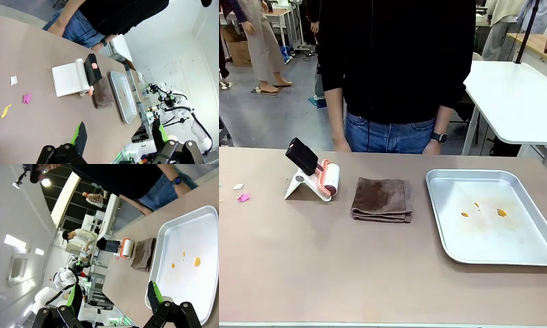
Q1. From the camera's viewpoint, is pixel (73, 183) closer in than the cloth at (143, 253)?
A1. no

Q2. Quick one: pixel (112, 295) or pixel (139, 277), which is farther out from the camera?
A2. pixel (112, 295)

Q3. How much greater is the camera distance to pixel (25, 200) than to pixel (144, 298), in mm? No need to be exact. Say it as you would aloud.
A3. one thousand five hundred fifty-six millimetres

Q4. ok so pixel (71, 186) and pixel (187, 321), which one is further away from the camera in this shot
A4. pixel (71, 186)

